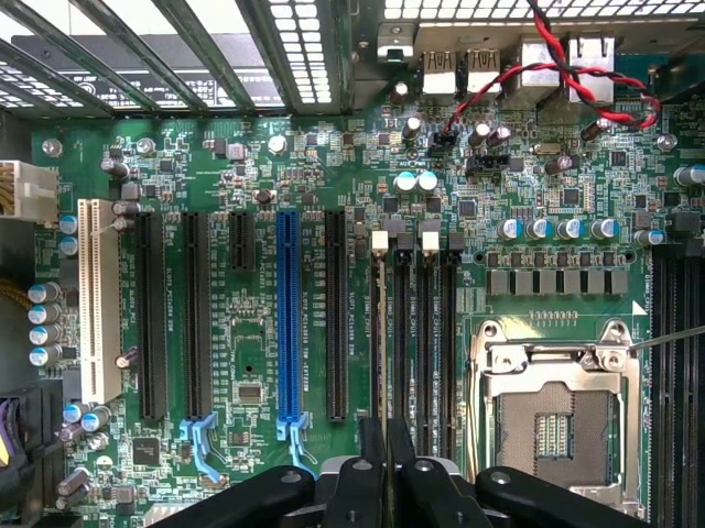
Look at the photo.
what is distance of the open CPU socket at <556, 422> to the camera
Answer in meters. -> 0.191 m
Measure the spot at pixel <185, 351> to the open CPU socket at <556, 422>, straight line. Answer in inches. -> 6.6 in
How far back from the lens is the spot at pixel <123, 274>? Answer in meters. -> 0.192 m
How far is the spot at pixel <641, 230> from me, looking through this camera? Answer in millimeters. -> 191 mm
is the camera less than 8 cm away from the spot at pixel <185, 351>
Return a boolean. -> false
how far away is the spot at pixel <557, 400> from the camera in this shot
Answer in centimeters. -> 19.1 cm
